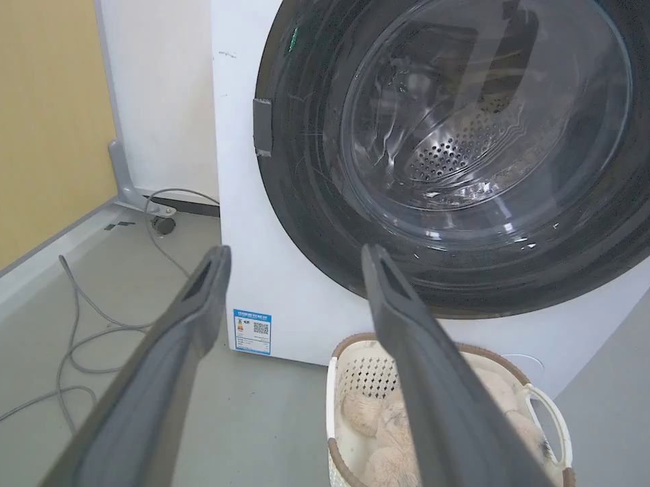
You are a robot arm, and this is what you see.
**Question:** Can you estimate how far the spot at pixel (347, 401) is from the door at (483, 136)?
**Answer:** 0.470 meters.

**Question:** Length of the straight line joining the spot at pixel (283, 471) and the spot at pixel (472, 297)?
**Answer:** 0.388 meters.

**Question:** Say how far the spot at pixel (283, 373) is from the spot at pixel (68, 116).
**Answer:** 0.814 meters.

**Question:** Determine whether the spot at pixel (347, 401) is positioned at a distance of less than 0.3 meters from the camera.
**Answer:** No.

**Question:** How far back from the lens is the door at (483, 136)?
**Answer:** 0.430 meters.

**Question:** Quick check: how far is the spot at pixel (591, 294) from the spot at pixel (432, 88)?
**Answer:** 0.370 meters.

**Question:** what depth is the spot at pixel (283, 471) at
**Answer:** 0.513 meters.

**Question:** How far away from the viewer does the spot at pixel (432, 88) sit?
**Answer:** 0.401 meters.

